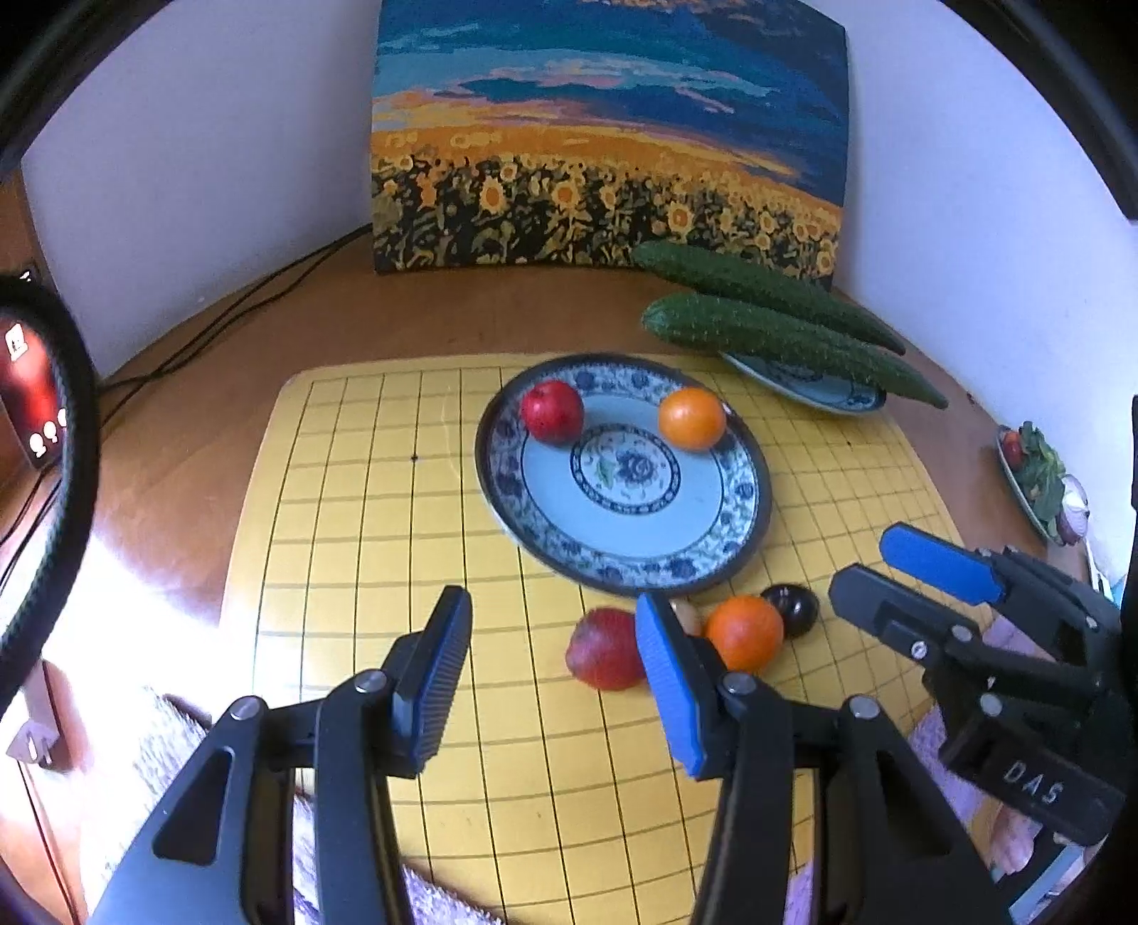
Prompt: Relative to the camera, where is the dark plum? Axes are x right, y down, z forward; units are mm.
Response: (98, 50, 153)

Prompt: What would the coordinates of the red apple be in the camera's reference frame (x right, y down, z forward), in mm?
Response: (0, -34, 198)

